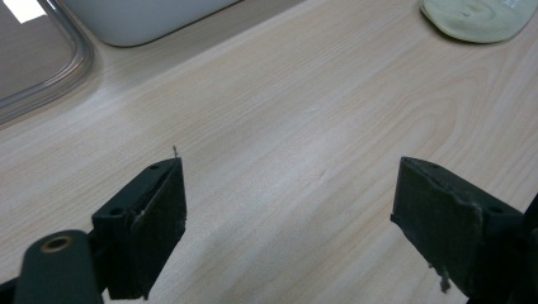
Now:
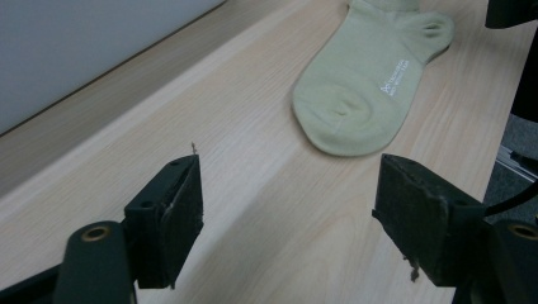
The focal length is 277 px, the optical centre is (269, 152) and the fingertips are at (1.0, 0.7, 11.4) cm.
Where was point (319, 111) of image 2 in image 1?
[446, 11]
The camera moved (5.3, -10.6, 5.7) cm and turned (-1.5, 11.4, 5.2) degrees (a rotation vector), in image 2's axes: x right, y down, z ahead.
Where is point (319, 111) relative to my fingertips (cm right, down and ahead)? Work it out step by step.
Same point in image 1: (446, 11)
Lens distortion: small
Corrected for the turn = (446, 11) rotated by (1.5, -11.4, -5.2) degrees = (366, 4)
Parallax in y = 4 − 111 = -107 px
Pixels from centre = 4 − 152 = -148 px
Depth = (focal length × move down − pixels from centre × move ahead) / parallax = (277 × (-10.6) − (-148) × 5.7) / (-107) = (-2936.2 − (-843.6)) / (-107) = -2092.6 / (-107) = 19.6 cm
Right of the camera = (x − centre x) × depth / focal length = (319 − 269) × 19.6 / 277 = 3.5 cm
Down from the camera = (y − centre y) × depth / focal length = (111 − 152) × 19.6 / 277 = -2.9 cm
Offset = (right, down, depth) − fingertips = (3.5, -2.9, 19.6) − (1.0, 0.7, 11.4) = (2.5, -3.6, 8.2) cm
Would closing now pinch that exact spot? no
